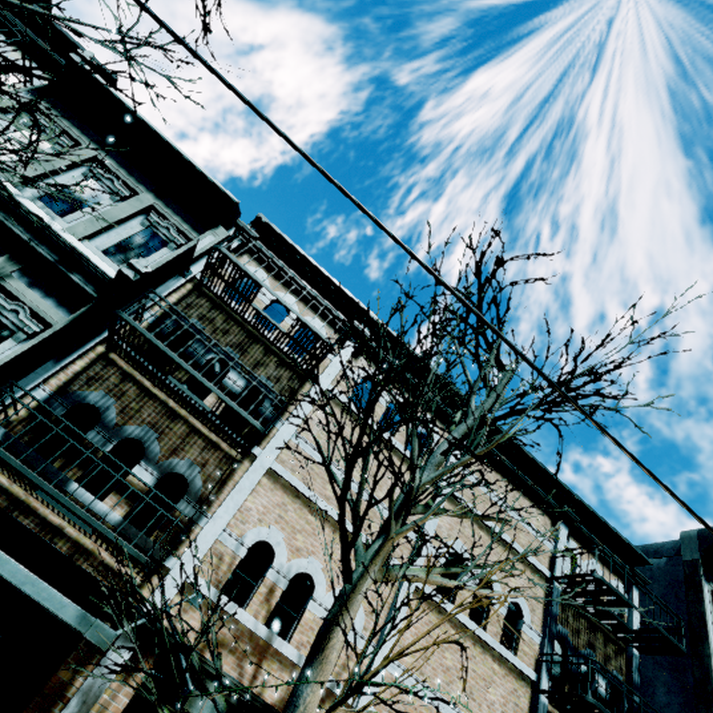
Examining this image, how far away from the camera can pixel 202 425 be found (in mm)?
8258

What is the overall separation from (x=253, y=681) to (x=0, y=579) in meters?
4.09

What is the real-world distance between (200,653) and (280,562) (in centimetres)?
191

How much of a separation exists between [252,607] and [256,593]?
214 millimetres

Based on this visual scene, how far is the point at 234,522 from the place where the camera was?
25.2ft

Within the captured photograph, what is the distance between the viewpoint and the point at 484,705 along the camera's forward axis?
8425 mm

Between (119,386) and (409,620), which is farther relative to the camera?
(119,386)

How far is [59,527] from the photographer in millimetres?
6292

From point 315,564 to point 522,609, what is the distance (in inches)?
220

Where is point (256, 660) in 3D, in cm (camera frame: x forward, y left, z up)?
(676, 167, -506)

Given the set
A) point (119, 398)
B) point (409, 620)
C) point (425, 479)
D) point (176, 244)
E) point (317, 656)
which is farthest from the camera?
point (176, 244)

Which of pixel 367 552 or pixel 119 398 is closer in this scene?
pixel 367 552

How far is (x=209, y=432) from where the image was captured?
8254 millimetres

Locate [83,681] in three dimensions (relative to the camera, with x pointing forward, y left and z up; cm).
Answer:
(558, 381, -454)

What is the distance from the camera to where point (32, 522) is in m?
6.16

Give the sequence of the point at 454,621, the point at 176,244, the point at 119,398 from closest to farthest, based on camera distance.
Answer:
the point at 119,398 → the point at 454,621 → the point at 176,244

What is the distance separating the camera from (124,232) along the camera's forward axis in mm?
9370

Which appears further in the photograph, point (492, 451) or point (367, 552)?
point (492, 451)

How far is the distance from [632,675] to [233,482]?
1136cm

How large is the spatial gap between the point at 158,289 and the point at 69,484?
14.1 ft

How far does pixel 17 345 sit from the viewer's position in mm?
7177

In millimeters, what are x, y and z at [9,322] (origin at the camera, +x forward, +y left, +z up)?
(7262, 6043, 572)

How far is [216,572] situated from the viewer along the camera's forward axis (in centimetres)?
710
